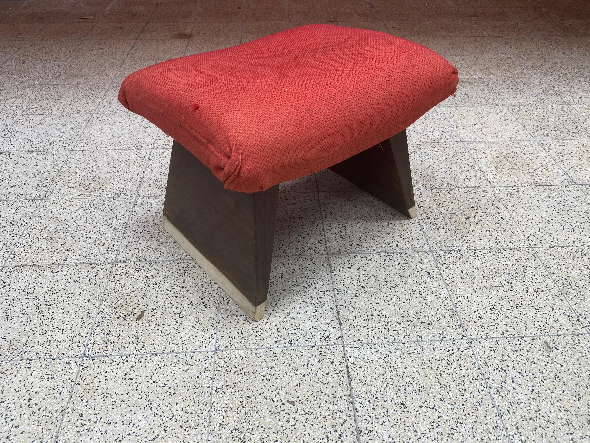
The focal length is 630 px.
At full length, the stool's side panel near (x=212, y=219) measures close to 317 mm.
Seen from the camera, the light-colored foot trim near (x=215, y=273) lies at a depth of 1169 mm.
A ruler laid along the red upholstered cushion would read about 520 mm.
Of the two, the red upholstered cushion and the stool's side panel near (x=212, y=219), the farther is the stool's side panel.
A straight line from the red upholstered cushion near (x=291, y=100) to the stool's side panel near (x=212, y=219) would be 286 mm long.
